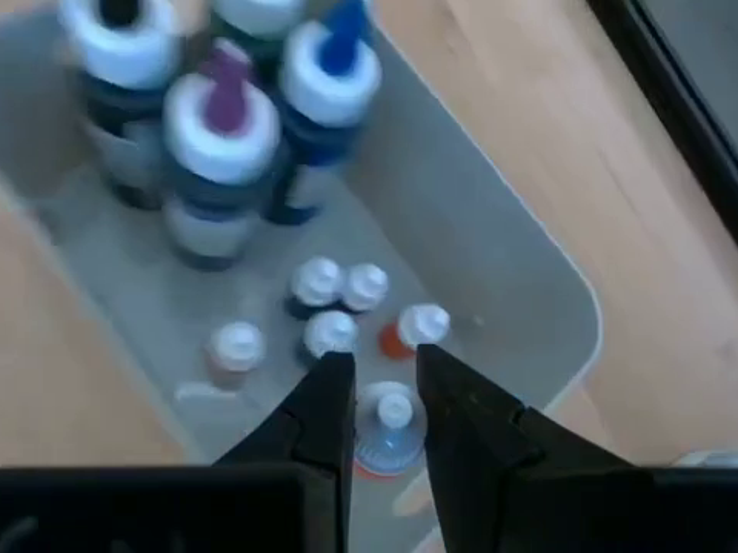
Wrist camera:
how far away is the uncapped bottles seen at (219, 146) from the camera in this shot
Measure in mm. roughly 146 mm
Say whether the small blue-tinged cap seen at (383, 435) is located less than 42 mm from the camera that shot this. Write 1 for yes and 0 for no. 0
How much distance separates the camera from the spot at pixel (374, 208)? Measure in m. roughly 0.246 m
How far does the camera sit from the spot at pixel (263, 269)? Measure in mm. roughly 225 mm
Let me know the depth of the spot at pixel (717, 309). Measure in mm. roughly 309 mm
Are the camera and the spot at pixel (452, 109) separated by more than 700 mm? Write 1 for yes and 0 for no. 0
